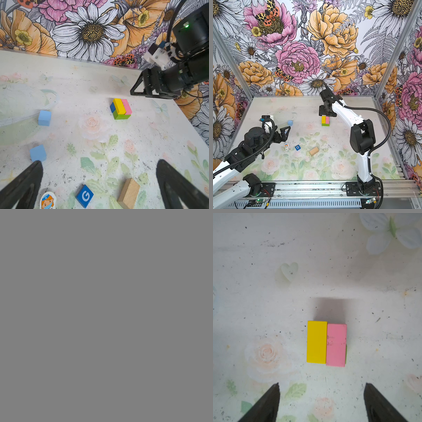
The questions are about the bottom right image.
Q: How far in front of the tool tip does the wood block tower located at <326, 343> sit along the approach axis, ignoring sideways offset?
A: 8.0 cm
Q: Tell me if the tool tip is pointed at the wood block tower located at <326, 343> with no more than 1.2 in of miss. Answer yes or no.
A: yes
